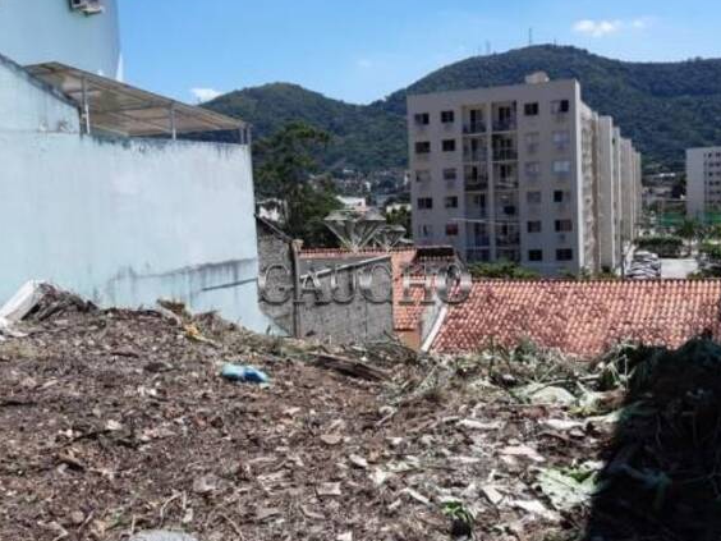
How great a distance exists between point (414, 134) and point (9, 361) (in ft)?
159

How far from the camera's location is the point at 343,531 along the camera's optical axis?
4175 mm

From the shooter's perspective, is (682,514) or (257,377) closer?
(682,514)

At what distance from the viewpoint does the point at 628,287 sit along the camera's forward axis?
1706 cm

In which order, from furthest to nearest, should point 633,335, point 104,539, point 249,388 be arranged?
point 633,335, point 249,388, point 104,539

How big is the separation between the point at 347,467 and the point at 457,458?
70 centimetres

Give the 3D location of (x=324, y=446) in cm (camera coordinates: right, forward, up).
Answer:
(-23, 517, -113)

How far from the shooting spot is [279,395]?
6.17m

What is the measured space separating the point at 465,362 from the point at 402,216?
56.7m

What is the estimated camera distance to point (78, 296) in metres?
8.64

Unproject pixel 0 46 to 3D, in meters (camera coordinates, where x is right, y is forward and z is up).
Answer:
(-5.45, 12.28, 3.39)

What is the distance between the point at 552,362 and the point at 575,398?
38.8 inches

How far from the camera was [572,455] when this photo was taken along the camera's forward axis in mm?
5104

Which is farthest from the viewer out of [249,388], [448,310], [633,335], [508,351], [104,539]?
[448,310]

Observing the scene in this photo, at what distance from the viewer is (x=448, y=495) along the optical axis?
4551 mm

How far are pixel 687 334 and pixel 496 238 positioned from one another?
126ft

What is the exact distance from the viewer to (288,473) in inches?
187

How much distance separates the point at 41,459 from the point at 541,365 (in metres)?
4.30

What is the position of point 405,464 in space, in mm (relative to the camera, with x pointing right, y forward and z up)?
(276, 4908, -1183)

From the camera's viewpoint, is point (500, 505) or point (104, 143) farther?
point (104, 143)

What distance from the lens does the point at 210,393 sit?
19.7 ft

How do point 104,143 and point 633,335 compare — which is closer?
point 104,143

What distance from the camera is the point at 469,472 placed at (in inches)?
191
